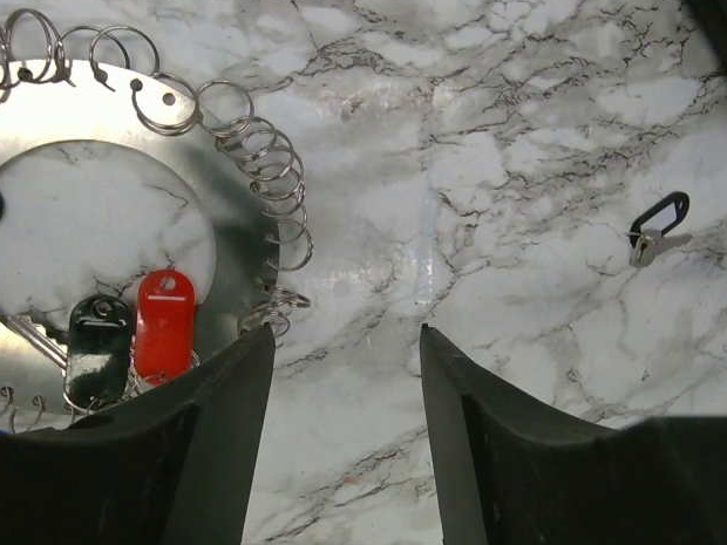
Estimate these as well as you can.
Q: Say the depth of point (352,308). [m]
A: 0.226 m
Q: What is the depth value of point (223,460), in m?
A: 0.096 m
Q: What is the distance between the camera and point (298,250), in m?
A: 0.209 m
Q: Need depth of point (536,83) from the camera. [m]
A: 0.230 m
Q: What is the depth value of point (273,306), in m?
A: 0.209 m
Q: Calculate the distance from point (310,104) to point (536,83). [m]
A: 0.117 m
Q: Along the viewing direction, how far away is point (325,42), in m?
A: 0.191 m
Q: Camera-to-point (310,104) range, in m?
A: 0.195 m
